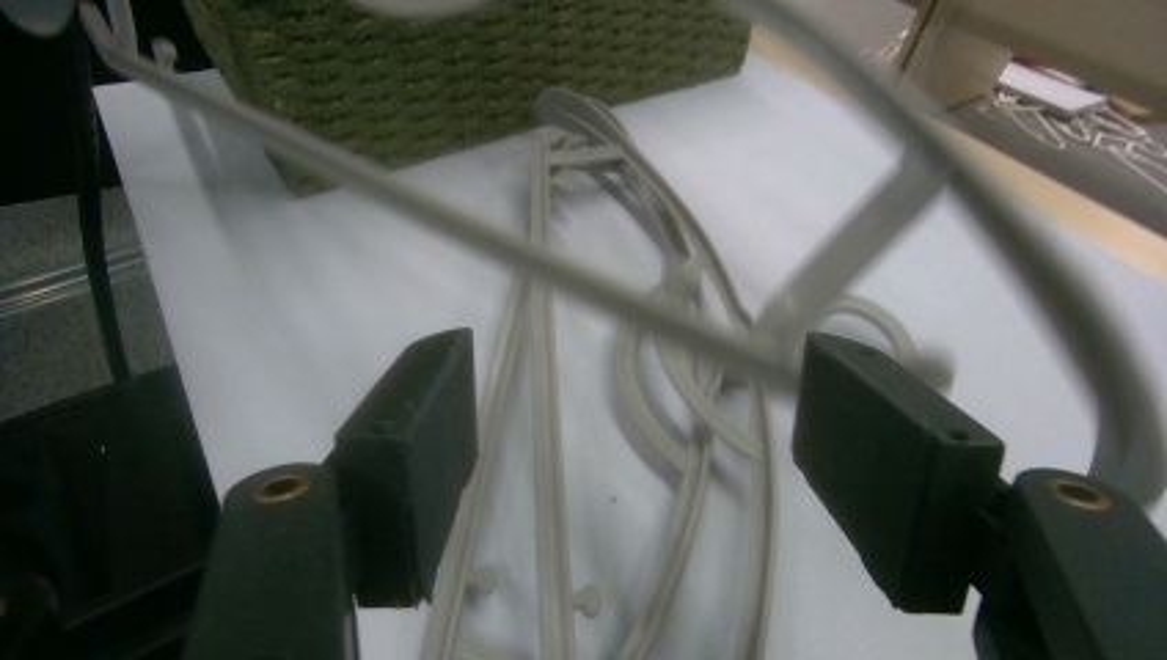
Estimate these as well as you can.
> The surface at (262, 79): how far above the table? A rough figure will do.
7 cm
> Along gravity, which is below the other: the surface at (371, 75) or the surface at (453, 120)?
the surface at (453, 120)
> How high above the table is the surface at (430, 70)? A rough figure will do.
6 cm
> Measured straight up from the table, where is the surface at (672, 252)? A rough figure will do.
0 cm
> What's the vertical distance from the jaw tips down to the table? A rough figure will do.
14 cm
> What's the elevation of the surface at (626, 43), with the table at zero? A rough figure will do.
5 cm
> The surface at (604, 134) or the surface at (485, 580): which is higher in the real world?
the surface at (604, 134)
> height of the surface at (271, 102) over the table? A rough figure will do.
6 cm
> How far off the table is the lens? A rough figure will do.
23 cm
